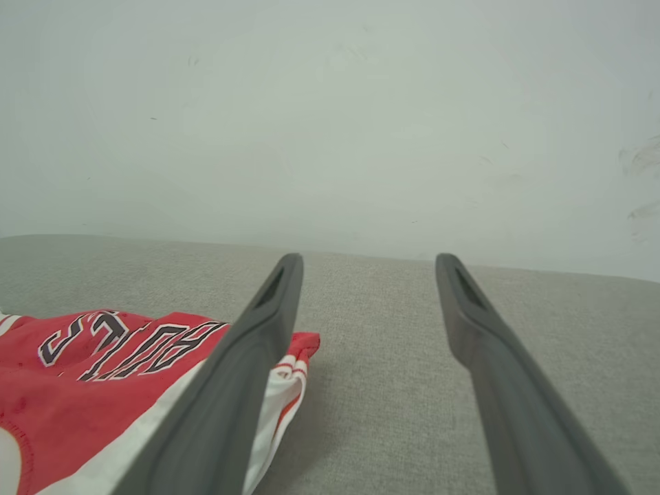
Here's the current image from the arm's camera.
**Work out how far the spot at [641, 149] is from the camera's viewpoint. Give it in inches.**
17.6 inches

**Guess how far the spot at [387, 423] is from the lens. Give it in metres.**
0.217 metres

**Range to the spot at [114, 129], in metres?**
0.686 metres

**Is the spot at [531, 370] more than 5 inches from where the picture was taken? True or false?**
False

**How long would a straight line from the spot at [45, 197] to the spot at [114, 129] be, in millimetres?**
297 millimetres

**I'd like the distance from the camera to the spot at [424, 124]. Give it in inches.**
20.6 inches

